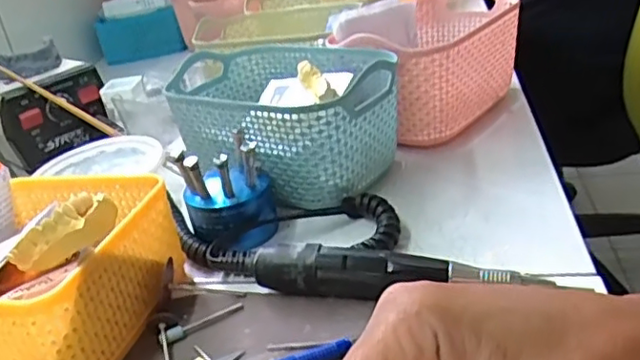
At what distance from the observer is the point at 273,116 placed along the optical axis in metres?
0.40

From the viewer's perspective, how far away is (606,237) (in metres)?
1.62

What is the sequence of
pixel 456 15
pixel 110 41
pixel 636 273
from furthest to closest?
pixel 636 273
pixel 110 41
pixel 456 15

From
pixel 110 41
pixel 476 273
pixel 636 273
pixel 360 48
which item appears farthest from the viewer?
pixel 636 273

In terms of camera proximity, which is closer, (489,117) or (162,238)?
(162,238)

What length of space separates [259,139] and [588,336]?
0.903 ft

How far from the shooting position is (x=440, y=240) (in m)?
0.39

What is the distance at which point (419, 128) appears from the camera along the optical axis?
49.2 centimetres

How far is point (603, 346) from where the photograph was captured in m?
0.18

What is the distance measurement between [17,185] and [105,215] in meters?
0.10

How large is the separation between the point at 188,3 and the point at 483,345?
0.81m

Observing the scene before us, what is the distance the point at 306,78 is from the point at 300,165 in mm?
95

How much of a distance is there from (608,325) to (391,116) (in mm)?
277

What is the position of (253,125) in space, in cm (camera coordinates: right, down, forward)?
(-4.5, -3.7, 41.7)

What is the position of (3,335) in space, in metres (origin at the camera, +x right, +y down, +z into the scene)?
(-0.149, 0.073, 0.280)

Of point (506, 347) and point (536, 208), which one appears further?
point (536, 208)

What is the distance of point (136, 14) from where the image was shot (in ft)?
2.99

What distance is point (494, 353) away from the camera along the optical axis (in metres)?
0.18

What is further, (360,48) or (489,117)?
(489,117)

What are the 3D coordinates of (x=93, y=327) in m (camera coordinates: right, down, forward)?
(-0.111, 0.072, 0.295)

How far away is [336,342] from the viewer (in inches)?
11.77

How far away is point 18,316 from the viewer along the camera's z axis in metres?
0.27

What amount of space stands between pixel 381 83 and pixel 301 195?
0.09 meters
